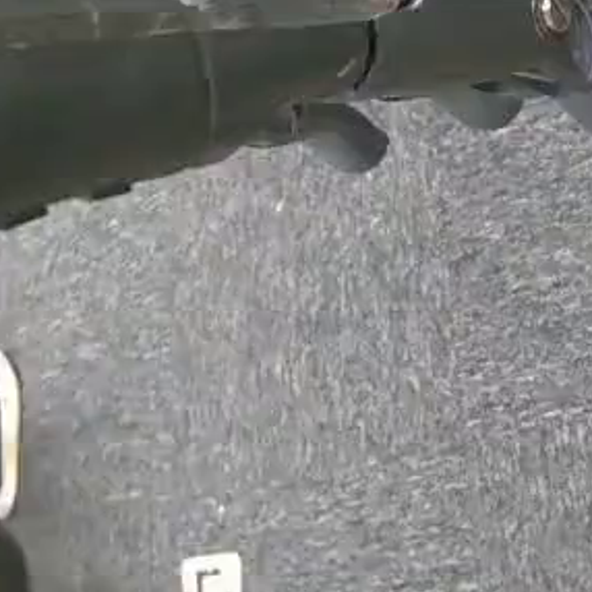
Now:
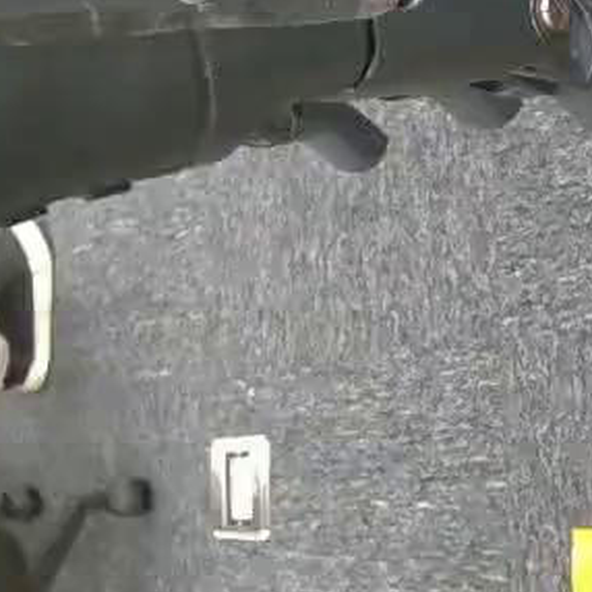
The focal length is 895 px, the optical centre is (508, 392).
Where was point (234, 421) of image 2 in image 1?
[205, 539]
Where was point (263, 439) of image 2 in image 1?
[235, 556]
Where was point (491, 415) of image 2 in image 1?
[459, 517]
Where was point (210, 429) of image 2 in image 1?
[180, 549]
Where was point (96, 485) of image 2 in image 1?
out of view
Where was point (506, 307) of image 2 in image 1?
[468, 410]
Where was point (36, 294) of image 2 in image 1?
[3, 424]
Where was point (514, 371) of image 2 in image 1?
[479, 472]
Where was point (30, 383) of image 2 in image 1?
out of view
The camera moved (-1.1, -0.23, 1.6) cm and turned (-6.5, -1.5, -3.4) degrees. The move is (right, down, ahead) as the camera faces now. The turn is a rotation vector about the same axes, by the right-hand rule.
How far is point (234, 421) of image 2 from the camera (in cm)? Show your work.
Match in image 1: (205, 539)
Lens distortion: small
Without the rotation = (205, 539) rotated by (6.5, 1.5, 3.4) degrees = (229, 418)
Shift in x = 229 - 234 = -5 px, too small to triangulate
Estimated depth ≈ 105.5 cm
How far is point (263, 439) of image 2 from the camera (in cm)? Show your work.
Match in image 1: (235, 556)
Lens distortion: small
Without the rotation = (235, 556) rotated by (6.5, 1.5, 3.4) degrees = (258, 437)
Shift in x = 258 - 263 = -5 px, too small to triangulate
Estimated depth ≈ 101.6 cm
